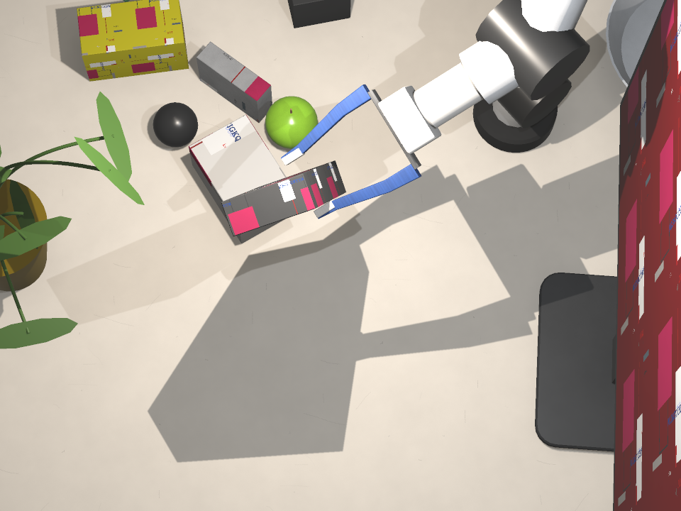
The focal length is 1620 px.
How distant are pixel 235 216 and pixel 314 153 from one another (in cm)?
41.9

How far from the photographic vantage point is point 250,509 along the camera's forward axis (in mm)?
1919

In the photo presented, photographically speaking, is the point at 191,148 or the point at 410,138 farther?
the point at 191,148

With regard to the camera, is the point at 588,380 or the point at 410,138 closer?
the point at 410,138

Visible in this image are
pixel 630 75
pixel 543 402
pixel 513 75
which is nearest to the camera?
pixel 513 75

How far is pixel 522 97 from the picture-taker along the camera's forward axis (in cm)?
194.5

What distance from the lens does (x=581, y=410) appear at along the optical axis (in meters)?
1.952

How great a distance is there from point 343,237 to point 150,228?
0.243 meters

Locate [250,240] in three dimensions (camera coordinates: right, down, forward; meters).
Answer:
(-0.113, -0.018, 2.027)

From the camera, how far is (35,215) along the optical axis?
6.284 ft

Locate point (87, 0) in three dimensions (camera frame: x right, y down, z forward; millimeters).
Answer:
(-333, -336, 2133)

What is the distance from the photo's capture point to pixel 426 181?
2.056 metres

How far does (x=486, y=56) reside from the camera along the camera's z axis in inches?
64.94

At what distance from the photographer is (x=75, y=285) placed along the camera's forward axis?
78.96 inches

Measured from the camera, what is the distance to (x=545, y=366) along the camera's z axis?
196.9 centimetres

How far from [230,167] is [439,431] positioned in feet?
1.350

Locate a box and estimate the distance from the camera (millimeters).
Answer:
(235, 165), 1992 millimeters

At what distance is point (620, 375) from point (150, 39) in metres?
0.715
